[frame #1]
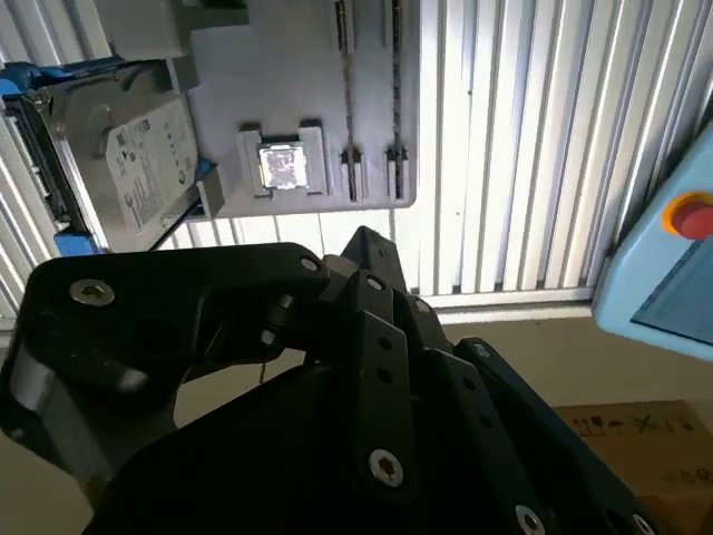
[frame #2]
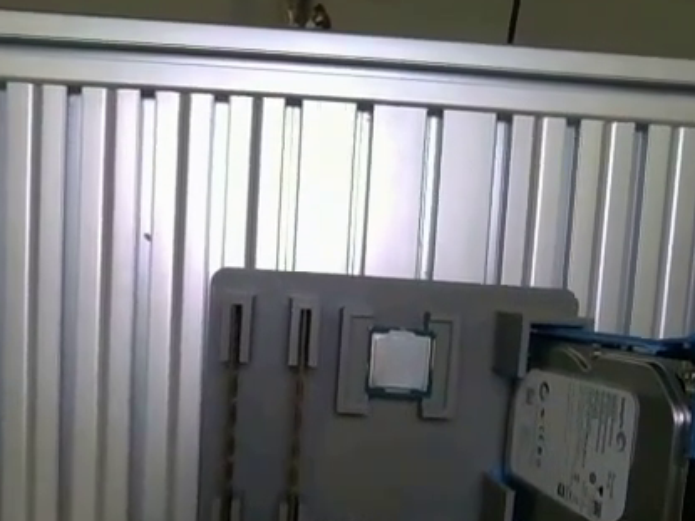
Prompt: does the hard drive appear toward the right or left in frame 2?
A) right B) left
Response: A) right

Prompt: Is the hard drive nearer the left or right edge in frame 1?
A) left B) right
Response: A) left

